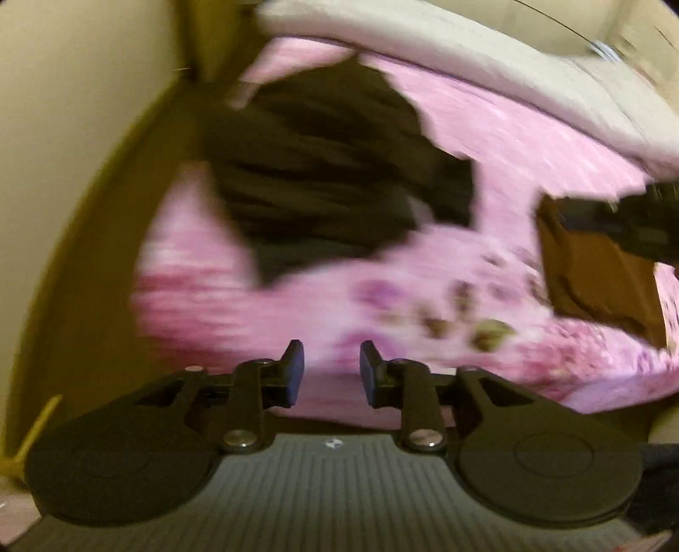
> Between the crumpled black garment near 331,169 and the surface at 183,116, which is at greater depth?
The surface at 183,116.
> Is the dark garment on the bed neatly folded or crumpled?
Crumpled
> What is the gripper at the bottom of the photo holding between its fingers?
Nothing
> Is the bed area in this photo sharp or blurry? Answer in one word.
Blurry
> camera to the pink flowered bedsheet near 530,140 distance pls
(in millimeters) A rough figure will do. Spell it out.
Six hundred sixty-five millimetres.
